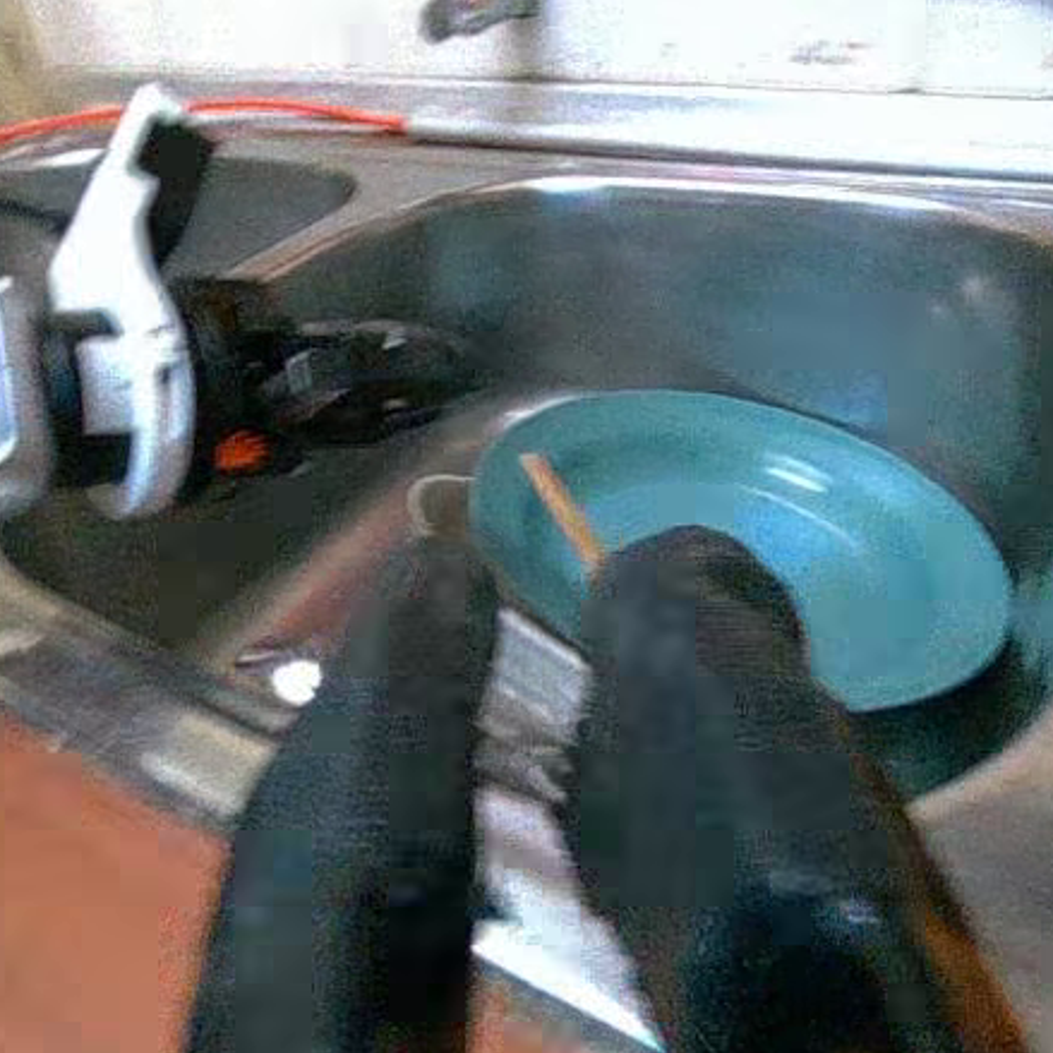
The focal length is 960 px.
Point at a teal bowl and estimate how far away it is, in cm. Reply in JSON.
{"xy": [893, 574], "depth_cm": 42.3}
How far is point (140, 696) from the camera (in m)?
0.237
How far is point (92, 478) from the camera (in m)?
0.258
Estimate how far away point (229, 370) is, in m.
0.266
